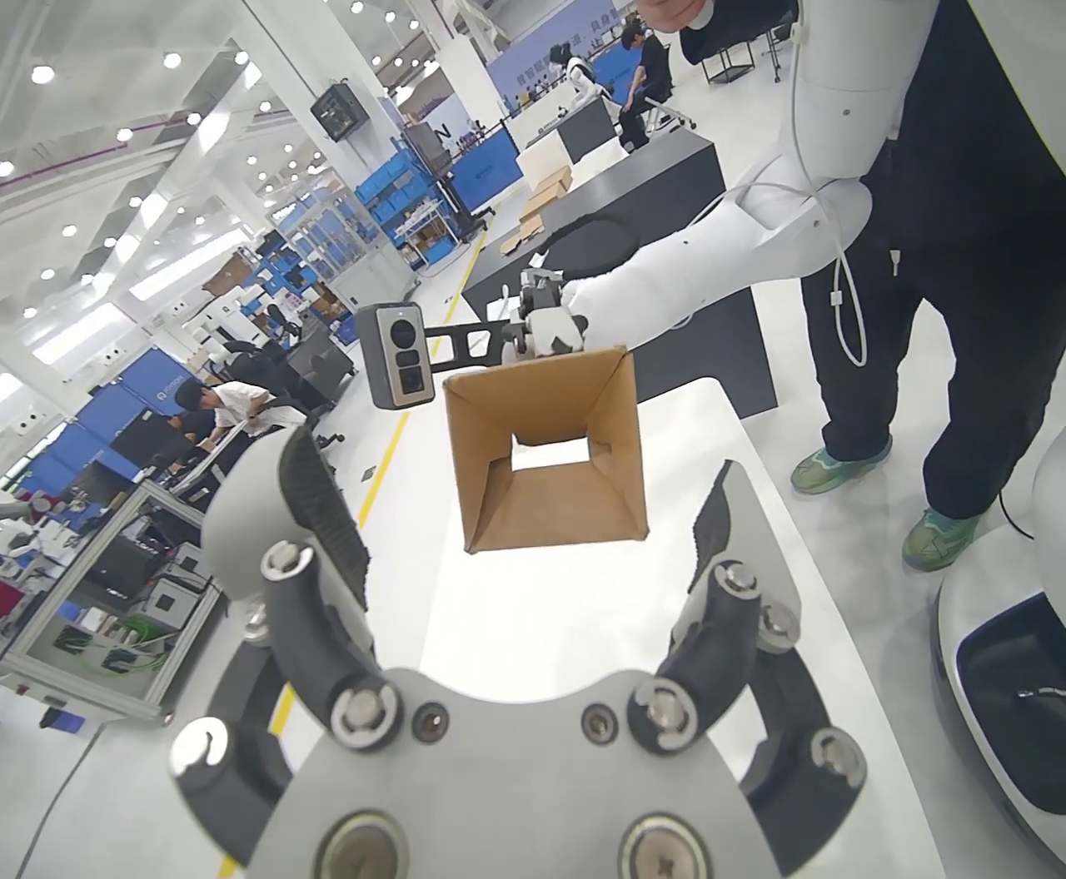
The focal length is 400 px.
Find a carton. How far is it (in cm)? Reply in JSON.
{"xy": [548, 507], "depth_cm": 18.2}
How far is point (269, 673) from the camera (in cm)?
7.4
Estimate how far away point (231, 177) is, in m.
5.49
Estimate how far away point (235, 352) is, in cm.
352.8
